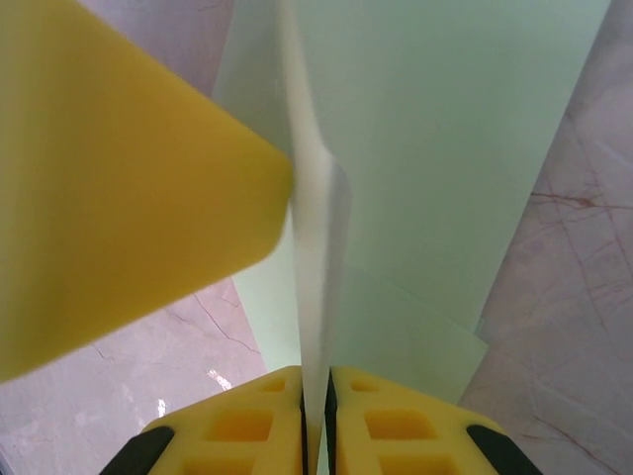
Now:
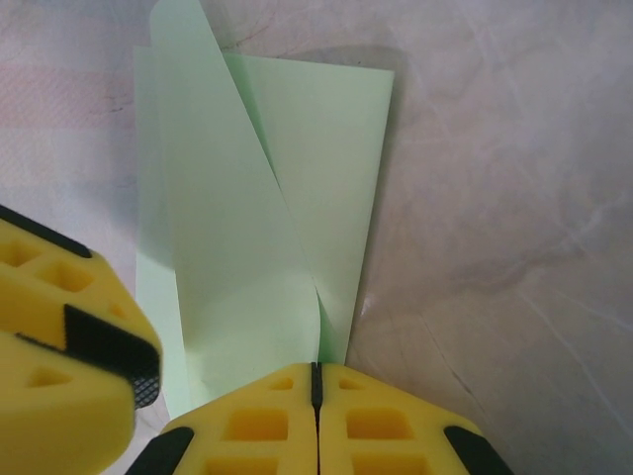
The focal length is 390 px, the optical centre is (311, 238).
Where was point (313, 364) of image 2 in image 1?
on the gripper
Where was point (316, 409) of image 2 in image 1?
on the gripper
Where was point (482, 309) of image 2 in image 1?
out of view
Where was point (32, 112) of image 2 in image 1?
out of view
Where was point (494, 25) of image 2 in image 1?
out of view
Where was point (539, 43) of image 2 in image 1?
out of view
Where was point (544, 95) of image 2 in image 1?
out of view
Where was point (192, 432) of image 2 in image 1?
on the gripper
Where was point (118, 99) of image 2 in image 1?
out of view
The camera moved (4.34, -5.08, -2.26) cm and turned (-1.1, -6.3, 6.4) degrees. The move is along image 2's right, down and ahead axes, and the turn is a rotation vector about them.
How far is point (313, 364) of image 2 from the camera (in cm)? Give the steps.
In image 1: it moves with the camera, so can't triangulate
Depth by eye ≈ 8.8 cm
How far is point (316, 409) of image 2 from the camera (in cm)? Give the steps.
In image 1: it moves with the camera, so can't triangulate
Depth by eye ≈ 6.9 cm
